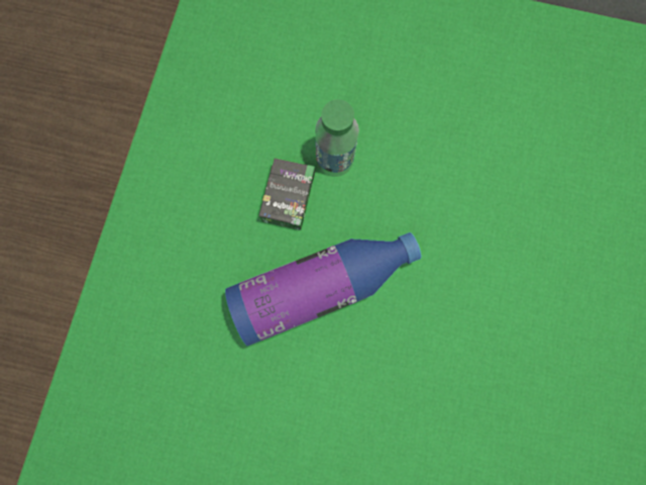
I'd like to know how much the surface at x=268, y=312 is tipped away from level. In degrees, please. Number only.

20

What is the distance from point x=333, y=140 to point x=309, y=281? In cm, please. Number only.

13.5

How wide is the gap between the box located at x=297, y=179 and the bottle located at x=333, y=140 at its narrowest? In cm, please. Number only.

0.8

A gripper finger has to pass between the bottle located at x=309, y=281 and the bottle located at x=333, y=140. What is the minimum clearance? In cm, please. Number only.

7.9

